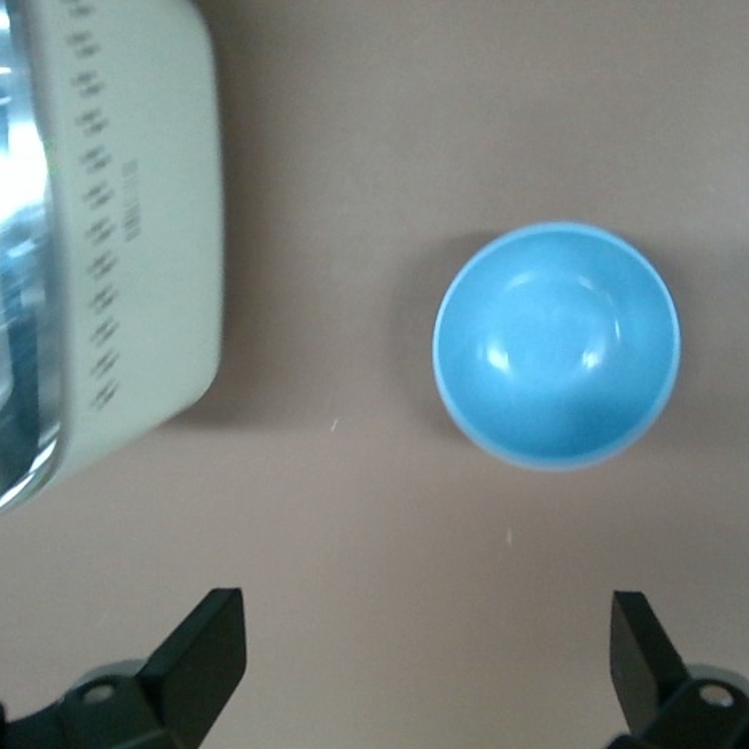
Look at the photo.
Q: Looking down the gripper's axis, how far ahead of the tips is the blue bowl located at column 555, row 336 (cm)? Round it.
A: 21 cm
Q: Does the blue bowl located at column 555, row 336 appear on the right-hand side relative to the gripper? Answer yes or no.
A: yes
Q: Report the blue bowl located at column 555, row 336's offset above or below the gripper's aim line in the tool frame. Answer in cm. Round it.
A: 8 cm up
